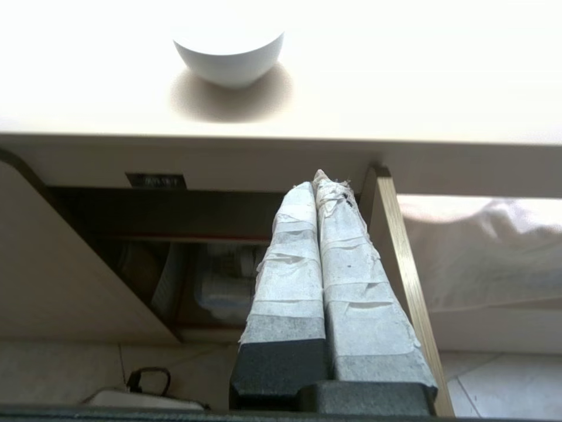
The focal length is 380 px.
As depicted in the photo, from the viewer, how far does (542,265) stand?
690mm

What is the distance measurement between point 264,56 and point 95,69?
181 mm

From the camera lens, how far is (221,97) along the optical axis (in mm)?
363

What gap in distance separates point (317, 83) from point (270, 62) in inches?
1.98

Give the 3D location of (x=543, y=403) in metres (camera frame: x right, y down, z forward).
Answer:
(0.726, 0.532, 1.025)

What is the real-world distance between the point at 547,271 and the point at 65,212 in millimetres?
817

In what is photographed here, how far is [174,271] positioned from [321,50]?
0.79 metres

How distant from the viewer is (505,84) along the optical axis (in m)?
0.37

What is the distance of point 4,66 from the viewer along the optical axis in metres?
0.39

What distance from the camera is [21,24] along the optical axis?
0.43 meters

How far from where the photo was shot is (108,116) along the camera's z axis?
1.141 ft

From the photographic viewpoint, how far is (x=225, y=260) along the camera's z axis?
95.0 centimetres

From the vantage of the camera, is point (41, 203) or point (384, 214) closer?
point (384, 214)

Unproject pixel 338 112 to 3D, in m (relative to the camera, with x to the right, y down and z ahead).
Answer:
(0.053, -0.091, 0.350)

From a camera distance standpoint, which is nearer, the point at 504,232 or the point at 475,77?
the point at 475,77

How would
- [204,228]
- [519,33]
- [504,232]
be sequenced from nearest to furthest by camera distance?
[519,33] → [504,232] → [204,228]

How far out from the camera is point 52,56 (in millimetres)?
397

